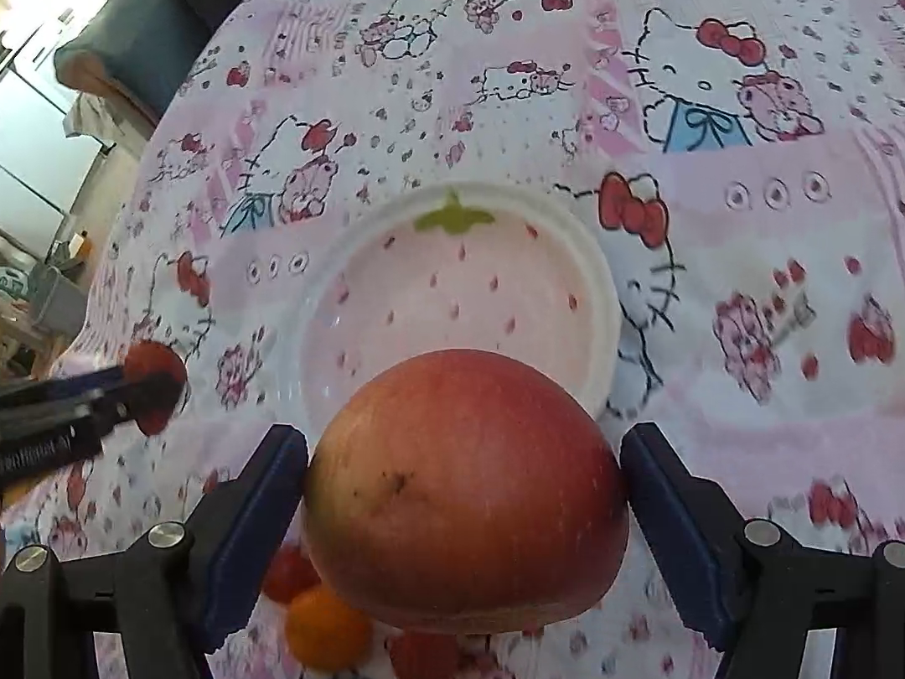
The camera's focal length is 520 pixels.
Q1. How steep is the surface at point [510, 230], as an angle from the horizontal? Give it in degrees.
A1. 30 degrees.

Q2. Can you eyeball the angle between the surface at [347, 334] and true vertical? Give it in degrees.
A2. 66 degrees.

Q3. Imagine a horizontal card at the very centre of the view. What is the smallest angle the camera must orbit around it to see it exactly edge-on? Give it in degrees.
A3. 56 degrees.

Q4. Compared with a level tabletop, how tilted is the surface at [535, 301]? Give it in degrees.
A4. 10 degrees.

